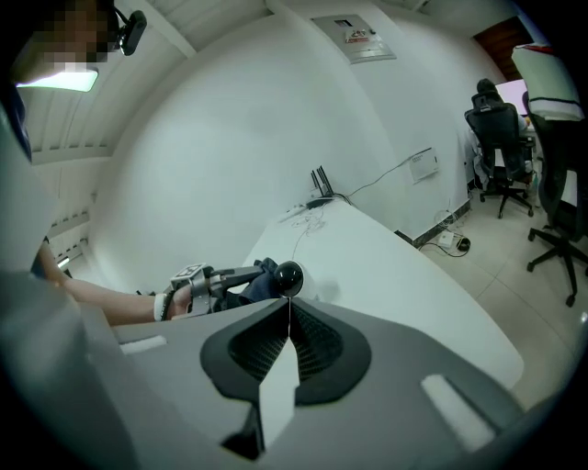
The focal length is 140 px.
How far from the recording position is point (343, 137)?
2.948 feet

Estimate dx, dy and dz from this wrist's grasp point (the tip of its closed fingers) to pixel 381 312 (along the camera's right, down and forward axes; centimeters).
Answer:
(14.4, 7.2, 6.8)

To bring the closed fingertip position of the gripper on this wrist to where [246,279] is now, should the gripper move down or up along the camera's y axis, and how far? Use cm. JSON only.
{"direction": "down", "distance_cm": 3.8}

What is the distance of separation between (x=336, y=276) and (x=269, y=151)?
1.028 m

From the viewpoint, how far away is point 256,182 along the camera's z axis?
1070 millimetres

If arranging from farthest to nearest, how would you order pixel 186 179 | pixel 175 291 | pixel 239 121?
pixel 186 179, pixel 239 121, pixel 175 291

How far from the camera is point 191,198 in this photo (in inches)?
43.98

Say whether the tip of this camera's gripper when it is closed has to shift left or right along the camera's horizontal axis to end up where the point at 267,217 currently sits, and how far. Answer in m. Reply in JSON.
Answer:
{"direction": "left", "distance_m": 0.199}

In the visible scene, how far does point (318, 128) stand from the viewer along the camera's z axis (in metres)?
0.894

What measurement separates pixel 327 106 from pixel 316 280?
3.884 ft

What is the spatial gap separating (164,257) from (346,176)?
216.0 cm

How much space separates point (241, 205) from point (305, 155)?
2.164 ft

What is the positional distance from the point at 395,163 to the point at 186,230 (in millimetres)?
1916

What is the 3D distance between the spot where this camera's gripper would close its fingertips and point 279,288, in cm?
12.3

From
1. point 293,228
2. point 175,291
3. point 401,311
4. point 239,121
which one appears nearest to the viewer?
point 401,311

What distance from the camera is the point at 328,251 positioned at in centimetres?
40.7

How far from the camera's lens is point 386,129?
0.699 metres

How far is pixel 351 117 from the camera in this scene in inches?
32.59

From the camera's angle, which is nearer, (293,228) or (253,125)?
(293,228)

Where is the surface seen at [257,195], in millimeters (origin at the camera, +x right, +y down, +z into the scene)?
(-283, -291, 1109)

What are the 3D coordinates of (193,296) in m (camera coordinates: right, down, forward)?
(-0.163, 0.109, 0.190)

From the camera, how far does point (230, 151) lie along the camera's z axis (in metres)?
0.980

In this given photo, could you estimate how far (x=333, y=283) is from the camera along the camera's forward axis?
28.9 centimetres

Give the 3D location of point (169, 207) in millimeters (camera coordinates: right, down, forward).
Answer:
(-1252, -239, 1144)

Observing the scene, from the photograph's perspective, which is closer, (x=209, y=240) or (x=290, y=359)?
(x=290, y=359)

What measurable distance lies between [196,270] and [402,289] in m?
0.367
